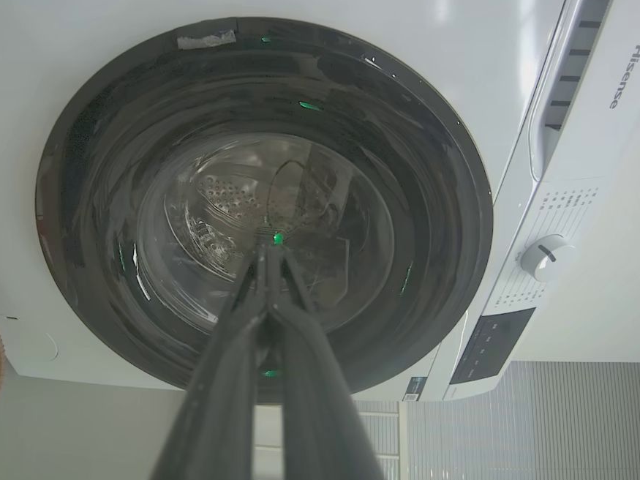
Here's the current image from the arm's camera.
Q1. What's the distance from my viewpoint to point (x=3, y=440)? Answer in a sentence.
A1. Point (x=3, y=440) sits about 54.0 cm away.

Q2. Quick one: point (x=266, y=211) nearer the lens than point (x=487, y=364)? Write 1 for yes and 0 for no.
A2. 1

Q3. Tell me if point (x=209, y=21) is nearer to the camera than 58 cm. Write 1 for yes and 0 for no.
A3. 1

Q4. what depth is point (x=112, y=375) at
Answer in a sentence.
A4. Point (x=112, y=375) sits about 55.8 cm away.

